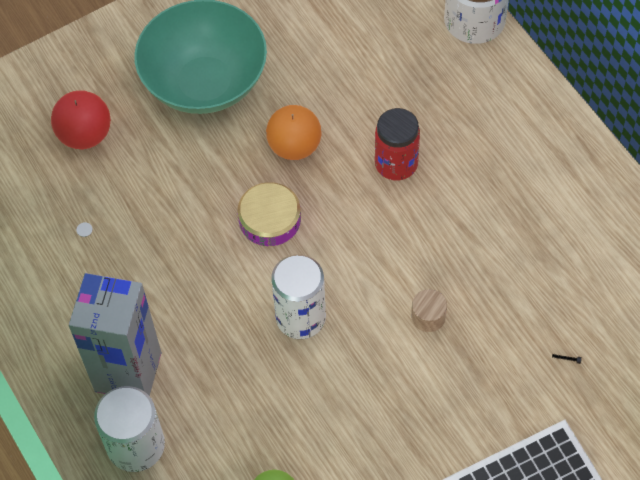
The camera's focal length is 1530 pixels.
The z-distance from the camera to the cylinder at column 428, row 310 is 198 cm.
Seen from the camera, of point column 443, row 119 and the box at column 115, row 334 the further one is point column 443, row 119.
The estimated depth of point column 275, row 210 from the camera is 206 cm.
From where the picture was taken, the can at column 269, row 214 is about 206 cm away.
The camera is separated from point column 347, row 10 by 226 cm.
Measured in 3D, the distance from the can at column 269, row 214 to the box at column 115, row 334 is 35 cm.
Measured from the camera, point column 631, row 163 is 212 cm away.
